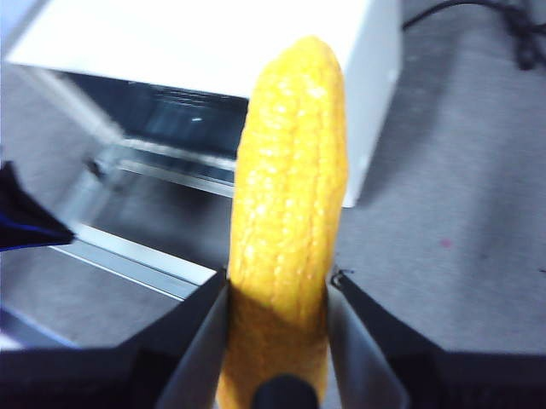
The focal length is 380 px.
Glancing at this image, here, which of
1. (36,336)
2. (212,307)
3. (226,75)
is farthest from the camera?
(36,336)

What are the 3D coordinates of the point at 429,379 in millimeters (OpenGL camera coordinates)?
(24, -28, -61)

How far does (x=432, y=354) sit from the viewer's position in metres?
0.061

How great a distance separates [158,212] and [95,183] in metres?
0.087

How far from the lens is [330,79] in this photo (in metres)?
0.109

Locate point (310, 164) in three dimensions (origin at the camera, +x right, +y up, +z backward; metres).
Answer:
(0.009, 0.011, -0.108)

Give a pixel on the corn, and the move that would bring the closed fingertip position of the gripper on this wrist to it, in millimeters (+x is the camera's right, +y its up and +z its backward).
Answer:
(290, 188), offset (3, 30, 26)

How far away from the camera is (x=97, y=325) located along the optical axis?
18.66 inches

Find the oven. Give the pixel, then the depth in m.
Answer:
[257,51], 0.316 m

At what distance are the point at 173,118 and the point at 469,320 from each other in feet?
1.455

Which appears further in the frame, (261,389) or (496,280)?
(496,280)

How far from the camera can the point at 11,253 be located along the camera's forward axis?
1.829 feet

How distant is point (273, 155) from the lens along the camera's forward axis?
0.352ft

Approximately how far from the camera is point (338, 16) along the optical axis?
1.008 feet

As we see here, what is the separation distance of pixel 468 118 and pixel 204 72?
32.6cm

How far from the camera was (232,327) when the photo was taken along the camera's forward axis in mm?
118

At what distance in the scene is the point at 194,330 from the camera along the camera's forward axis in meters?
0.087

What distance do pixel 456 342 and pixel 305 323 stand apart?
31.6cm

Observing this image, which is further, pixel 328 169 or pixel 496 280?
pixel 496 280
